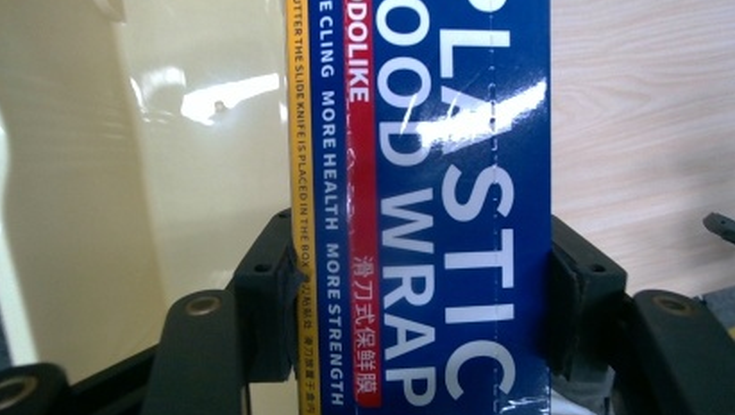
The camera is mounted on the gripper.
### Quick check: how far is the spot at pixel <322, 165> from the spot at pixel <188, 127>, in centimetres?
Estimated: 29.1 cm.

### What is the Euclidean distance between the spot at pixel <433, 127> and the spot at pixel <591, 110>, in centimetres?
roughly 40.0 cm

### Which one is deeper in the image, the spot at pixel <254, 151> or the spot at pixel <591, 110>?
The farther one is the spot at pixel <591, 110>.

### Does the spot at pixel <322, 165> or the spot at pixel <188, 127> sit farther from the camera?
That would be the spot at pixel <188, 127>.

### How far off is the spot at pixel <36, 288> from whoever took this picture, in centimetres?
That's 19.2 cm.

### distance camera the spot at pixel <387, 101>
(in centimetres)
Looks like 7.7 cm.

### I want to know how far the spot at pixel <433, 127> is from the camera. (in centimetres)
That's 7.8 cm.

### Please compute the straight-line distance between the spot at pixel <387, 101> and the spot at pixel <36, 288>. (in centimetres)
approx 21.3 cm

